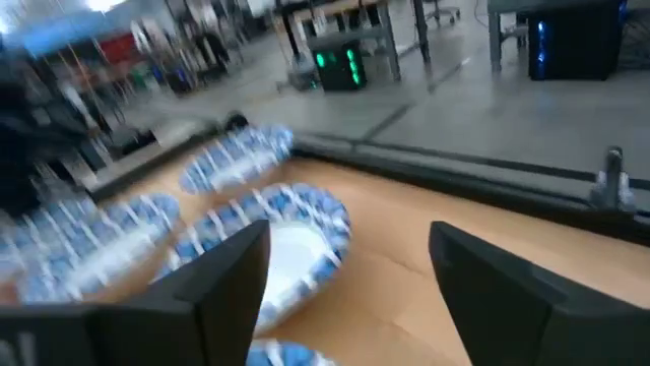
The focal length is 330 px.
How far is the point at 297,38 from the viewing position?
377.3 centimetres

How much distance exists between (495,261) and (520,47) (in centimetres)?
339.2

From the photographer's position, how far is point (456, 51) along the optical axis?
10.985 ft

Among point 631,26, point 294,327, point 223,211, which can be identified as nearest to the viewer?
point 294,327

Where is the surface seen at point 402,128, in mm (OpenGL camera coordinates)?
(544, 388, -2354)

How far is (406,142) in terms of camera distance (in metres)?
2.15

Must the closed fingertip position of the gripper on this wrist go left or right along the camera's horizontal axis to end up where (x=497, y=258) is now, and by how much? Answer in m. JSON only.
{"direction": "right", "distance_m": 0.030}

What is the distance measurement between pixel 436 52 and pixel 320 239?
371.4cm

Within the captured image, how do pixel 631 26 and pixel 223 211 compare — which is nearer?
pixel 223 211

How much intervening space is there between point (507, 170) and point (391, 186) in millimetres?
1488

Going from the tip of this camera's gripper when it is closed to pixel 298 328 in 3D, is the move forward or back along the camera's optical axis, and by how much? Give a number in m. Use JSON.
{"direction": "forward", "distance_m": 0.153}

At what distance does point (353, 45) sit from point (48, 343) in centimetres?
344.5

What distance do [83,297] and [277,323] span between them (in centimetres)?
21.1

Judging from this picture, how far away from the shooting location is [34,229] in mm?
539

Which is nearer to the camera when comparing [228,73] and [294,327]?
[294,327]

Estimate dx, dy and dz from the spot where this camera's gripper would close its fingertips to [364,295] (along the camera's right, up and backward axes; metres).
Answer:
(0.020, -0.074, -0.162)

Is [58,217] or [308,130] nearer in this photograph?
[58,217]

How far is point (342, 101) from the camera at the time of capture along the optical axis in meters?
3.26

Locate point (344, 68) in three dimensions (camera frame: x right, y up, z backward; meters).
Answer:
(0.187, 1.159, -3.340)

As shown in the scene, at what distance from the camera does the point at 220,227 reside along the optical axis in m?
0.37

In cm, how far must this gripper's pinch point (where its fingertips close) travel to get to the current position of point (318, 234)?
23.6

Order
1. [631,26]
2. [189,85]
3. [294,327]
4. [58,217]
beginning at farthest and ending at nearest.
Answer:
[189,85], [631,26], [58,217], [294,327]

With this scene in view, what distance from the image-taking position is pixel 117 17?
3.44 meters

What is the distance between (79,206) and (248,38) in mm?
4067

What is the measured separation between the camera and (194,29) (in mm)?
3872

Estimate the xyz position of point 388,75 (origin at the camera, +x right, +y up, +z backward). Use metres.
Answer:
(0.654, 1.130, -3.472)

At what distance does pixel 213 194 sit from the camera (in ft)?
1.50
